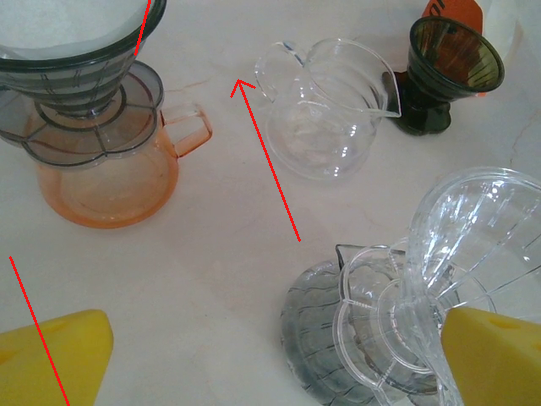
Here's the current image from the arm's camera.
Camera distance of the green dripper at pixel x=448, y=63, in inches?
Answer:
14.6 inches
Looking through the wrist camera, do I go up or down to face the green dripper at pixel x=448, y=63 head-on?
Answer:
up
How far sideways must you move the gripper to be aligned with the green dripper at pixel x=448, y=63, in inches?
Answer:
right by 7.7 inches
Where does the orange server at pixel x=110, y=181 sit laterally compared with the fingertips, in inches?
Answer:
left by 5.4 inches
